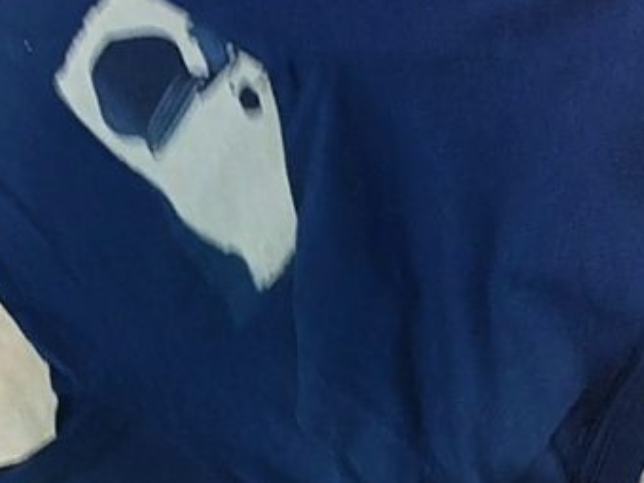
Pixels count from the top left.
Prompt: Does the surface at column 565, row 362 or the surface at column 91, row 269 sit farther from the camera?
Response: the surface at column 91, row 269

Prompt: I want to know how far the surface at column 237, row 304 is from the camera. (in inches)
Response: approximately 12 in

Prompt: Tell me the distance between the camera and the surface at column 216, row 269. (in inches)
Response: approximately 12 in

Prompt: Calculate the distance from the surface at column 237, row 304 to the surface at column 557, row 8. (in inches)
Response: approximately 8 in

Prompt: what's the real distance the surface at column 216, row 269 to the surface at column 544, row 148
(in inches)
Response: approximately 6 in

